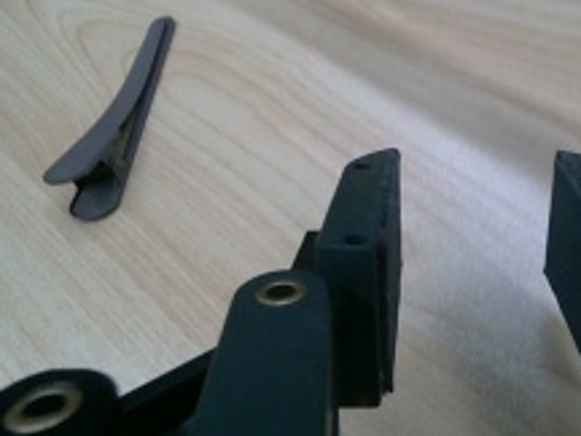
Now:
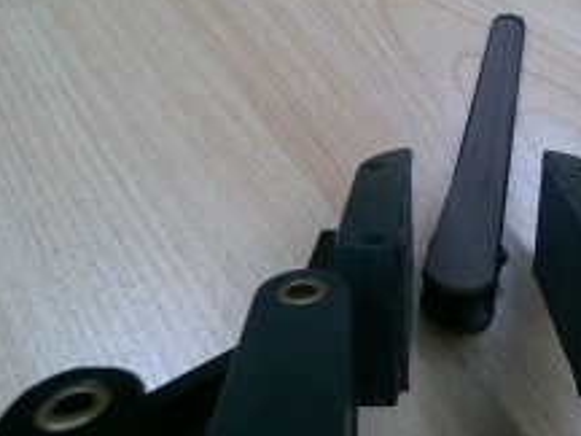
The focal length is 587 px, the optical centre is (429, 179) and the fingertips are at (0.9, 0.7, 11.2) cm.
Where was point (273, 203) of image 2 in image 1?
out of view
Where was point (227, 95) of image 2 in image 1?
out of view
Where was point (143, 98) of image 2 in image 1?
out of view
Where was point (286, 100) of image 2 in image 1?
[0, 111]
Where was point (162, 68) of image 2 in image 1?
out of view
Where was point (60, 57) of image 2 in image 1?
out of view
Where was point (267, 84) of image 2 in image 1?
out of view
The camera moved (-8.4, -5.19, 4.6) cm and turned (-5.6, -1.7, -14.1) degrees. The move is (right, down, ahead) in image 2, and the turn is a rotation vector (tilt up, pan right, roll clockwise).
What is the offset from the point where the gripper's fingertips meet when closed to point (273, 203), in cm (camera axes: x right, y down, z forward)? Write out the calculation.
Match in image 1: out of view, so can't triangulate
Depth ≈ 11.9 cm
Right of the camera = (x - centre x) · depth / focal length = (273 - 429) · 11.9 / 587 = -3.2 cm
Down from the camera = (y - centre y) · depth / focal length = (203 - 179) · 11.9 / 587 = 0.5 cm
From the fingertips = (right, down, depth) - fingertips = (-3.2, 0.5, 11.9) - (0.9, 0.7, 11.2) = (-4.1, -0.2, 0.7) cm
Between the fingers? maybe
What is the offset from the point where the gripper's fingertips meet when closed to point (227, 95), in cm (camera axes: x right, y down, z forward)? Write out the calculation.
Match in image 1: out of view, so can't triangulate
Depth ≈ 13.5 cm
Right of the camera = (x - centre x) · depth / focal length = (227 - 429) · 13.5 / 587 = -4.6 cm
Down from the camera = (y - centre y) · depth / focal length = (95 - 179) · 13.5 / 587 = -1.9 cm
From the fingertips = (right, down, depth) - fingertips = (-4.6, -1.9, 13.5) - (0.9, 0.7, 11.2) = (-5.5, -2.6, 2.3) cm
Between the fingers? no
